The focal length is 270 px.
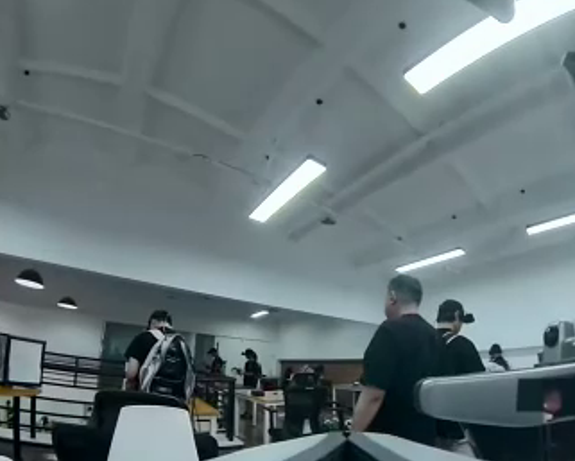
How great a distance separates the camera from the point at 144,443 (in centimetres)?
40.5

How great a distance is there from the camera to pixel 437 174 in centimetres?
310.3

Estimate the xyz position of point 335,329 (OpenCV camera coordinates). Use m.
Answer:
(0.971, 2.036, 5.311)

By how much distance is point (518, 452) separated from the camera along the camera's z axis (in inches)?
3.83

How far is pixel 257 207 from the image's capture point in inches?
117.22

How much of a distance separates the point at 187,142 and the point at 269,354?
393.0cm

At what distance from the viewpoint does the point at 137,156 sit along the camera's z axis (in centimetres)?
364.5

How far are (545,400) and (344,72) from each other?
2.82 meters

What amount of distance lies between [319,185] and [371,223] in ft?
3.55

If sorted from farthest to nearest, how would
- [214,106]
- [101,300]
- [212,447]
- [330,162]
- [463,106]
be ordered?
[101,300] > [330,162] > [214,106] > [463,106] > [212,447]

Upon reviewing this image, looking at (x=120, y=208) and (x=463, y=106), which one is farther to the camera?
(x=120, y=208)

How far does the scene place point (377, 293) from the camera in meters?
5.22

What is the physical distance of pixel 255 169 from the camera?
12.066 feet

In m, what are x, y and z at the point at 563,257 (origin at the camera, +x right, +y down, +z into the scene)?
(4.262, 0.143, 2.940)

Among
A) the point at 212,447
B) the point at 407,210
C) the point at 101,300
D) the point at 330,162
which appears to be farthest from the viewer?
the point at 101,300

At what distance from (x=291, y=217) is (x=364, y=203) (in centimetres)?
118.4

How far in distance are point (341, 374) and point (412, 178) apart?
388.3cm

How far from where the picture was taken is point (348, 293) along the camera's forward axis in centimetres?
484.9

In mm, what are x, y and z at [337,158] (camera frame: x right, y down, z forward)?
(579, -877, 3301)

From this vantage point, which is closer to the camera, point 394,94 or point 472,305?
point 394,94

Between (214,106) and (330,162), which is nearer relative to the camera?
(214,106)

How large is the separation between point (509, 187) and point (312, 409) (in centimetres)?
371.9

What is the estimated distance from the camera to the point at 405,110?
8.333 ft
